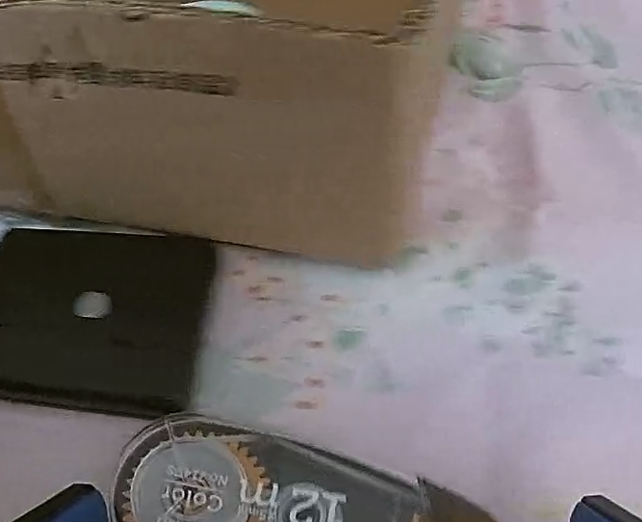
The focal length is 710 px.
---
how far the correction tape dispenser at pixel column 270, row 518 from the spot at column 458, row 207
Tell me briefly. About 106 millimetres, straight-line.
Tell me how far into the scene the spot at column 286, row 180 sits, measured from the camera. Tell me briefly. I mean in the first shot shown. 165 millimetres.
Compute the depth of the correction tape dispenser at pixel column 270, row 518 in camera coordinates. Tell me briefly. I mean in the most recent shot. Around 146 millimetres.
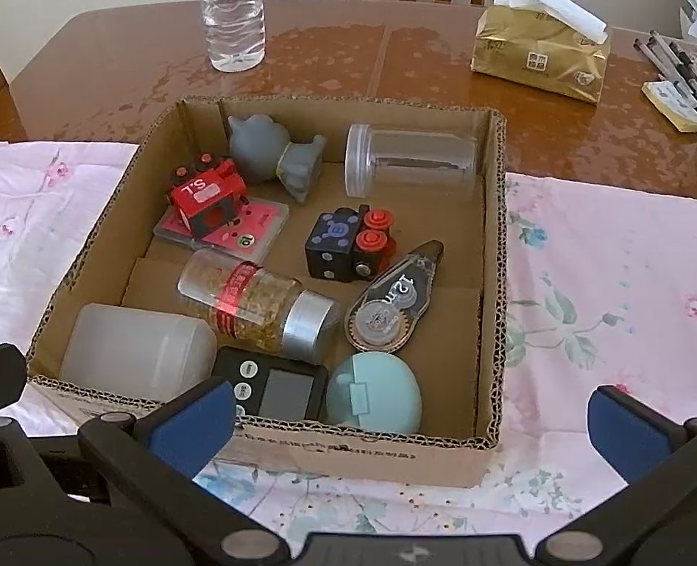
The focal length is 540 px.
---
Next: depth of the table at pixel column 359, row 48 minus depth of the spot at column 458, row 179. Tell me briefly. Around 176 millimetres, I think.
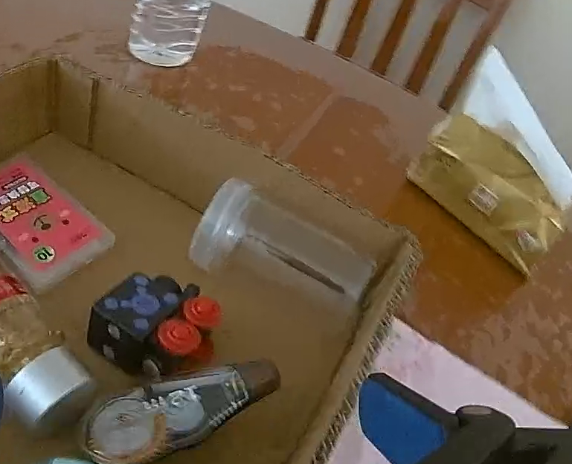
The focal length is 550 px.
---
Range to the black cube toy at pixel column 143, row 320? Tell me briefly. It's 237 millimetres away.
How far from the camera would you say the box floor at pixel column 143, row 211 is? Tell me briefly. I'd say 328 millimetres.
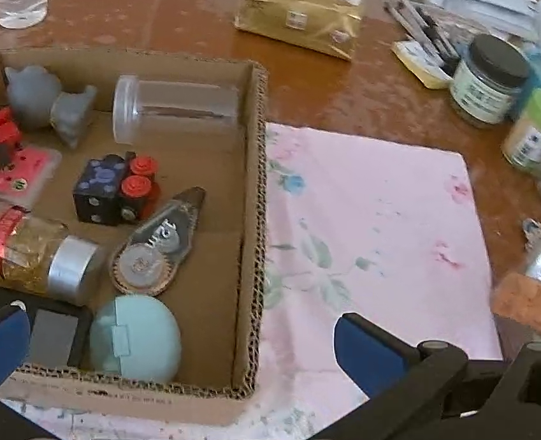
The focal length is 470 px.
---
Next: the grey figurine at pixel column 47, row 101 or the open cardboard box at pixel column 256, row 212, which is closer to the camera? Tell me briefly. Looks like the open cardboard box.
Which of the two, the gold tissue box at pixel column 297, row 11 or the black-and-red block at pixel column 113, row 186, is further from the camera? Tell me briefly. It would be the gold tissue box.
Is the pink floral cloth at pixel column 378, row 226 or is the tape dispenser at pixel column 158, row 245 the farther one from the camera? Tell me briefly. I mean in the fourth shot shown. That's the pink floral cloth.
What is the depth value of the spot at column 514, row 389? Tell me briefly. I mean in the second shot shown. It's roughly 322 millimetres from the lens.
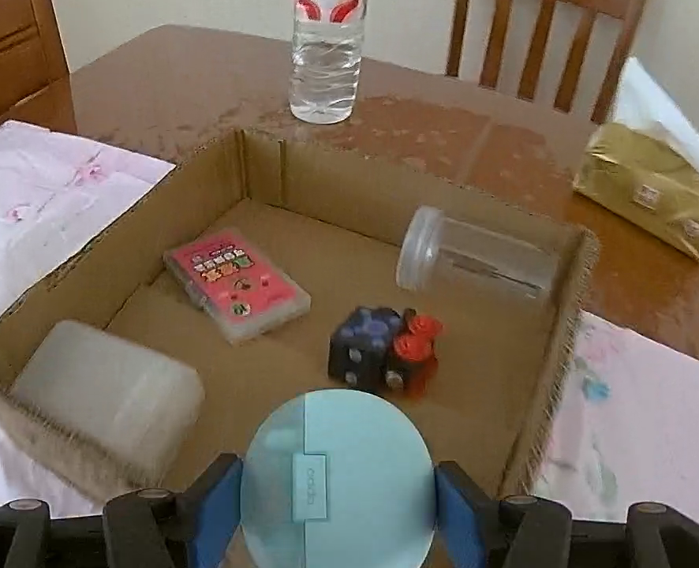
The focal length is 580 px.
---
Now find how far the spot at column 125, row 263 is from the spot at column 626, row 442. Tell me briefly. 316 millimetres
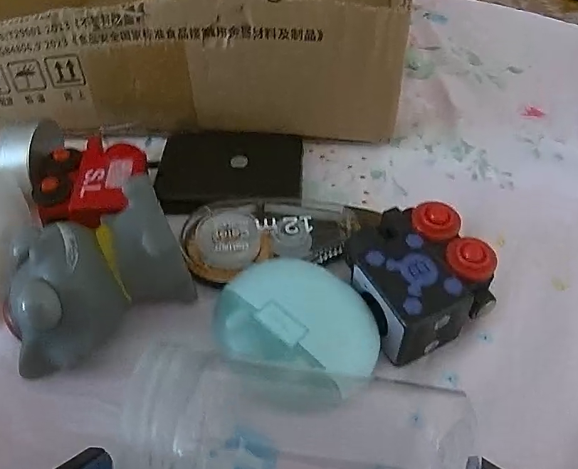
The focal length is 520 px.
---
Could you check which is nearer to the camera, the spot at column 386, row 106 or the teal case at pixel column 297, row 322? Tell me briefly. That's the teal case at pixel column 297, row 322.
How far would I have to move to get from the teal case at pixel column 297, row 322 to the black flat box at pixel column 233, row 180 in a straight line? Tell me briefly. Just about 90 millimetres.
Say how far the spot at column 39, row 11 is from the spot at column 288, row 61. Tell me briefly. That's roughly 222 millimetres.
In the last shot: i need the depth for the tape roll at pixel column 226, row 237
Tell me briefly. It's roughly 212 millimetres from the lens.
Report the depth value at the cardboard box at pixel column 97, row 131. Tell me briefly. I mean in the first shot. Roughly 165 millimetres.
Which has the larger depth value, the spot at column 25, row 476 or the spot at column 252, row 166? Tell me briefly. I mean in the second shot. The spot at column 252, row 166 is further.
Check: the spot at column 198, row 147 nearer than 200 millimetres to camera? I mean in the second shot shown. no
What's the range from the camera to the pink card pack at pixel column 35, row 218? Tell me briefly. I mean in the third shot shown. I'd estimate 279 millimetres.
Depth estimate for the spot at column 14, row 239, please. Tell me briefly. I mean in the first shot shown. That's 194 millimetres.
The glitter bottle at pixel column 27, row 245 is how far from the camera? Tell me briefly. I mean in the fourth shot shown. The camera is 239 millimetres from the glitter bottle at pixel column 27, row 245.
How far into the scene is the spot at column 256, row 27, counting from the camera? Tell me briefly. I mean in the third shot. Maybe 574 millimetres.
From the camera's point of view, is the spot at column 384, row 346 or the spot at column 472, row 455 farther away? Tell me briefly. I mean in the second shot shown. My answer is the spot at column 384, row 346.
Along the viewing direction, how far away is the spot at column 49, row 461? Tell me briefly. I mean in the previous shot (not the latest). The depth is 258 millimetres.
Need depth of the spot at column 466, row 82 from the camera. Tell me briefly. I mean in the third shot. 1090 millimetres, roughly.
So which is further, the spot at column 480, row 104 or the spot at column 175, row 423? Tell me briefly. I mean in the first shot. It would be the spot at column 480, row 104.
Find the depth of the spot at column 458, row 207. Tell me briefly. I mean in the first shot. Around 206 millimetres.
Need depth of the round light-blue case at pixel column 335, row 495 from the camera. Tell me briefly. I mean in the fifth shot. Maybe 121 millimetres.
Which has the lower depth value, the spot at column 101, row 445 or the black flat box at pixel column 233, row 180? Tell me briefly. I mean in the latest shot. The spot at column 101, row 445, I think.
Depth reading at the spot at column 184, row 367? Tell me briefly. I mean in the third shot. The camera is 247 millimetres from the spot at column 184, row 367.
